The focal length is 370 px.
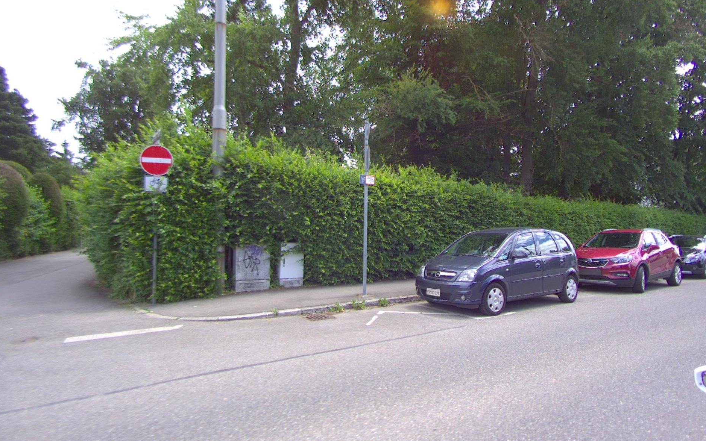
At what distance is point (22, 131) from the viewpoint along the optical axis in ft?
107

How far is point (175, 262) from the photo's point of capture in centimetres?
759

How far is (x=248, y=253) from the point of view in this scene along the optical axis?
27.5ft

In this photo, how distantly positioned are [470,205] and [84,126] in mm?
49730

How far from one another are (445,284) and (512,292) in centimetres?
140

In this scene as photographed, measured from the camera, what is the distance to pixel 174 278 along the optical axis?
757 centimetres

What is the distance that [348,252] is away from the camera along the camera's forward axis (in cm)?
950

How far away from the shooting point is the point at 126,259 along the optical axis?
749 centimetres

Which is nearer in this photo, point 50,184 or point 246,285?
point 246,285

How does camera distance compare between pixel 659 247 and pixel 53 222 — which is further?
pixel 53 222

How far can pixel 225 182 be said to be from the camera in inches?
321

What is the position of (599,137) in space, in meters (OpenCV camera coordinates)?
(12.39, -4.03, 18.63)

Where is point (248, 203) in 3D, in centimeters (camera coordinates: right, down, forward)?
(-234, -36, 831)

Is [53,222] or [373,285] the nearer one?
[373,285]

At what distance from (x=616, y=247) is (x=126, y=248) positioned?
39.0 feet

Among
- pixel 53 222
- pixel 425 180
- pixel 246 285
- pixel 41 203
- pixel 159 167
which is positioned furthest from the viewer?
pixel 53 222

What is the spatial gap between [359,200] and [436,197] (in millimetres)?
2730

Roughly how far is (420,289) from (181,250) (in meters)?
4.90

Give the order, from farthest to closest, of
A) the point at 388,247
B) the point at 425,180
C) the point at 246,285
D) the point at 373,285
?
1. the point at 425,180
2. the point at 388,247
3. the point at 373,285
4. the point at 246,285

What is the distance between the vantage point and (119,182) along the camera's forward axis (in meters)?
7.58

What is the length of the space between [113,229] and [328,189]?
15.5 feet

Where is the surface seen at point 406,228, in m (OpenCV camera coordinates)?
(1.48, 0.22, 10.35)

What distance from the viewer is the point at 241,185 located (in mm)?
8312
